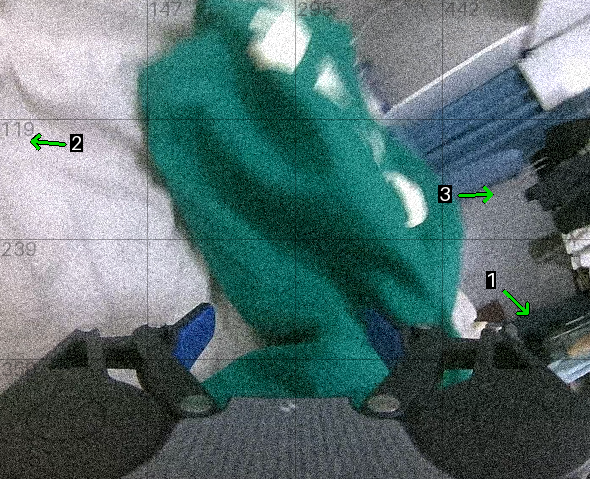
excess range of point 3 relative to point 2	185 cm
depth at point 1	203 cm
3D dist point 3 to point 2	244 cm
